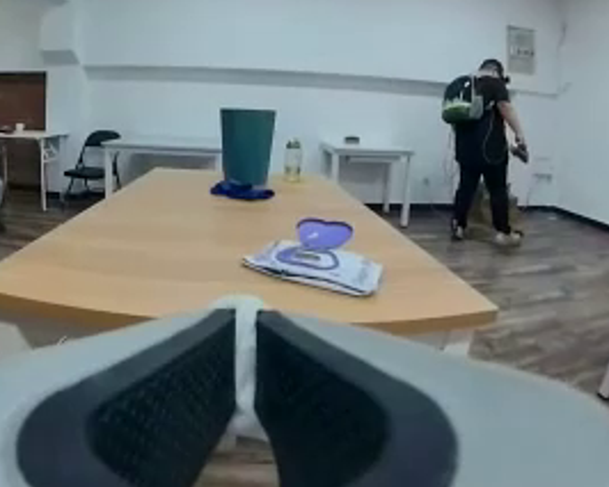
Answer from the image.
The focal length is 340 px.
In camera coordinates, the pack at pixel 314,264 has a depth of 0.58 m.
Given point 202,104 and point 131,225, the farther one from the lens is point 202,104.
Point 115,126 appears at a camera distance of 3.03 m.
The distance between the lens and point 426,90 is 3.38 m.
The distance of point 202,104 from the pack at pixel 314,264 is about 3.03 m.
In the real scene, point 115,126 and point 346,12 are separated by 2.67 m, point to point.
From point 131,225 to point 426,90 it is 3.52 m.
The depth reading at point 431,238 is 3.06 m.
